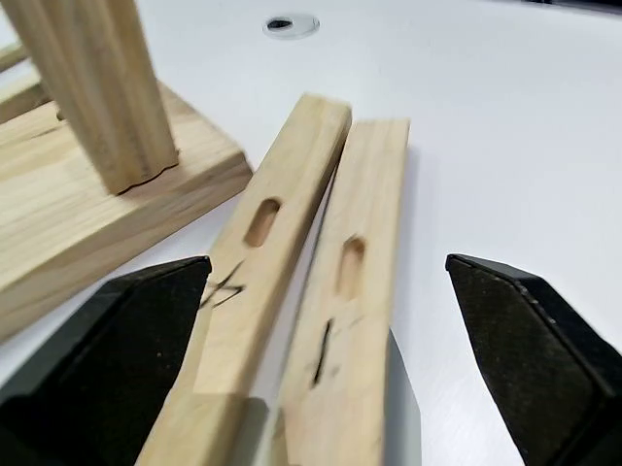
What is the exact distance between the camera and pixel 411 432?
0.123m

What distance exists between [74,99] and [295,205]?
4.80 inches

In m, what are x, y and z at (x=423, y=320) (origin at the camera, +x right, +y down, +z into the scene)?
(0.051, 0.037, 0.149)

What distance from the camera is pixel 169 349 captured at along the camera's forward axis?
0.077 meters

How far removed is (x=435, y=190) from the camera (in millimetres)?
199

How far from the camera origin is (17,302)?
149mm

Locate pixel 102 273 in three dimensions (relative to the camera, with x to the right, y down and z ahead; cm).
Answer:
(-12.7, 1.5, 17.2)

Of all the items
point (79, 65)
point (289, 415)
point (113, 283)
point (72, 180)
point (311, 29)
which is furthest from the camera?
point (311, 29)

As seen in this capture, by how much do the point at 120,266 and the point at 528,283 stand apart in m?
0.200

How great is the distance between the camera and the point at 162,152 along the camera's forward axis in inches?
7.29

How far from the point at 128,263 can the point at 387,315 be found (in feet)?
0.507

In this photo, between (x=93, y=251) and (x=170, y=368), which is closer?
(x=170, y=368)

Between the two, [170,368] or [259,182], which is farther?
[259,182]

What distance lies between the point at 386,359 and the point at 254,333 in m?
0.054

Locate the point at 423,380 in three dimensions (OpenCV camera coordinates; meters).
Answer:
(0.046, 0.060, 0.133)

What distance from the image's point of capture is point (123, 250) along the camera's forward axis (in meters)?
0.176

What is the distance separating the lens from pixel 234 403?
111 mm

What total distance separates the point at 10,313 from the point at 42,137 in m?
0.145

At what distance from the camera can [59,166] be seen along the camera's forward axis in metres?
0.197

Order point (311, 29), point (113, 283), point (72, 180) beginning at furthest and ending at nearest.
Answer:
point (311, 29) > point (72, 180) > point (113, 283)

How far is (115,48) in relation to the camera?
14.4 centimetres

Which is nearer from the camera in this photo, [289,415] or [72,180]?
[289,415]

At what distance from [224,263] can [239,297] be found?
0.021 m
